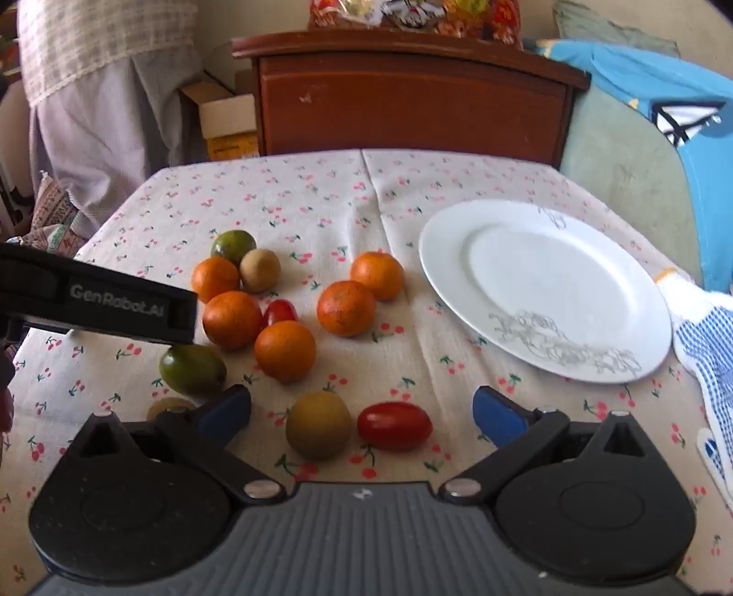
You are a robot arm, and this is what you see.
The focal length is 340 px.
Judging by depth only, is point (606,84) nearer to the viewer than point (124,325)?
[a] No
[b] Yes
[a] No

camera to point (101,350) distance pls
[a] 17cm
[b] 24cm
[a] 17cm

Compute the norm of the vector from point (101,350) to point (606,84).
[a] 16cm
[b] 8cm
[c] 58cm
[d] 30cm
[c] 58cm

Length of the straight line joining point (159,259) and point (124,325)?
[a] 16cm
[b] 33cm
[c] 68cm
[a] 16cm

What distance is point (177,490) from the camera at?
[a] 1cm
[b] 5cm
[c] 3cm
[b] 5cm

